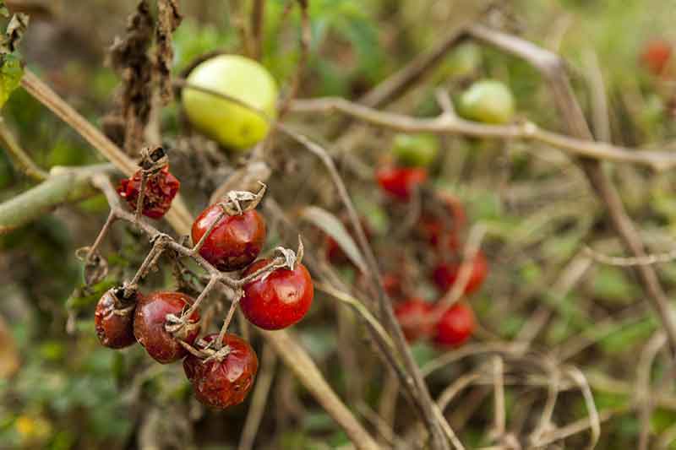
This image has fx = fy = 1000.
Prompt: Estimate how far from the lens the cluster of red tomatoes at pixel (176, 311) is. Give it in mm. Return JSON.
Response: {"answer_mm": 332}

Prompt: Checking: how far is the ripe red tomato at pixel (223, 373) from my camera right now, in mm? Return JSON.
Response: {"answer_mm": 331}

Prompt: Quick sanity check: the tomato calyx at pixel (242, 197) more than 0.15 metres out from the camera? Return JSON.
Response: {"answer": true}

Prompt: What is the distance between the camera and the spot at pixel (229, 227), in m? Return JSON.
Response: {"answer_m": 0.339}

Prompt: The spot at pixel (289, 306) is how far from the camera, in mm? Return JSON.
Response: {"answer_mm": 335}

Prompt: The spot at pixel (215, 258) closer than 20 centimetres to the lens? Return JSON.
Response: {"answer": false}

